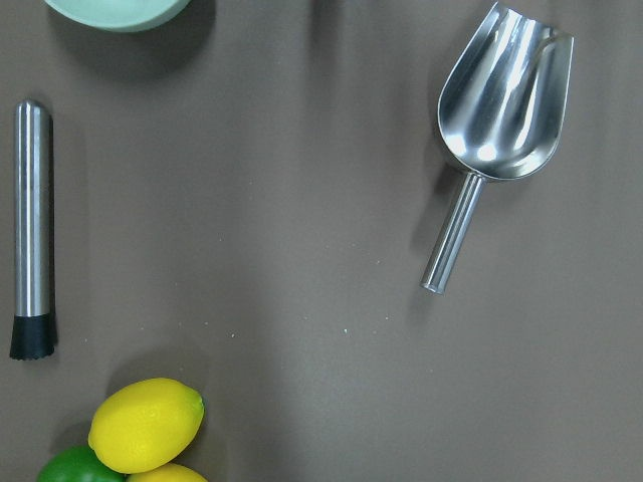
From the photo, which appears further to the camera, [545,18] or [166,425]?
[545,18]

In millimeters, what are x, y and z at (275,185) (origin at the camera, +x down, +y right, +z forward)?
(-46, -39, 390)

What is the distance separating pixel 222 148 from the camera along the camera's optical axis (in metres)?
0.387

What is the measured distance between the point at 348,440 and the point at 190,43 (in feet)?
1.193

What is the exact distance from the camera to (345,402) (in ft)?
1.338

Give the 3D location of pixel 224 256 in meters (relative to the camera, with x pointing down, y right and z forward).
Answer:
(0.014, -0.083, 0.394)

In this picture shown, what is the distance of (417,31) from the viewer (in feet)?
1.255

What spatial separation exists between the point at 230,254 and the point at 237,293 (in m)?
0.034

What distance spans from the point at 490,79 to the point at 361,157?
117mm

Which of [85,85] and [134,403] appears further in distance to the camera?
[85,85]

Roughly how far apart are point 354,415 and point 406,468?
0.225 feet

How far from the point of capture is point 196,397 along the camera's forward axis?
0.377 m

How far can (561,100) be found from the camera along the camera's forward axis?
358 mm

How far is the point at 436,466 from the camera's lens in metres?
0.415

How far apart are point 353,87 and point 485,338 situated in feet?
0.800

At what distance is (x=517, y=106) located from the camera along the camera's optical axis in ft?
1.195

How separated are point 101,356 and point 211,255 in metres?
0.130

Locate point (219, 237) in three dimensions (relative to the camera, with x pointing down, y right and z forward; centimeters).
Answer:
(-0.2, -8.7, 39.3)

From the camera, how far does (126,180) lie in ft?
1.270

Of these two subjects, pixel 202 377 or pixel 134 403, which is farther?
pixel 202 377

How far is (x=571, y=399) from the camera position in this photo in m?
0.413
